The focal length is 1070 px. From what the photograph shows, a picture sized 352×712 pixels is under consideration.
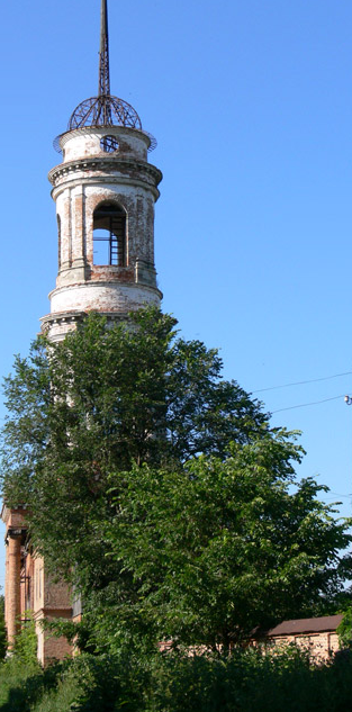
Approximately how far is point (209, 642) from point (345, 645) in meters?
5.06

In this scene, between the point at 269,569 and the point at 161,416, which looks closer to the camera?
the point at 269,569

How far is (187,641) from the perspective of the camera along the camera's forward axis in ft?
76.2

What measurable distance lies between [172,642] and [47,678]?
611cm

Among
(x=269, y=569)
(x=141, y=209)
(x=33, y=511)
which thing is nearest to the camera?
(x=269, y=569)

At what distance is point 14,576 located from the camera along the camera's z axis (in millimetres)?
47909

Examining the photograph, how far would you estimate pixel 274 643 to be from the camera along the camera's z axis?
20.7 metres

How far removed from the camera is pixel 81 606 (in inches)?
1269

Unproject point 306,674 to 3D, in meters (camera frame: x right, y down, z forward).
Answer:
(1.82, 4.45, 15.02)

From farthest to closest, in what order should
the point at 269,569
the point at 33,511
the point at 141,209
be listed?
1. the point at 141,209
2. the point at 33,511
3. the point at 269,569

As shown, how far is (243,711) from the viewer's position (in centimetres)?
1496

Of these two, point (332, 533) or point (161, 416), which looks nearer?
point (332, 533)

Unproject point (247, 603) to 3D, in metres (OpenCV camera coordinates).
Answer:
(1.53, 5.24, 22.73)

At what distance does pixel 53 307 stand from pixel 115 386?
9.76 meters

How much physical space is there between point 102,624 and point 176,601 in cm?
359

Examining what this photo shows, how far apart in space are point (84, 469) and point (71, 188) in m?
14.0

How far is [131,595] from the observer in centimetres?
2894

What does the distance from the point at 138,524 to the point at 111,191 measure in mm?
17711

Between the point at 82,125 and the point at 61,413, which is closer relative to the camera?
the point at 61,413

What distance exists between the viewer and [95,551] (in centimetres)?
2910

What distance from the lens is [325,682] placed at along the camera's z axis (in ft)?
47.0

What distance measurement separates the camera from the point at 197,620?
22.6m

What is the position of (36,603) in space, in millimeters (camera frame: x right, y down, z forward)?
(-5448, 9661, 41847)
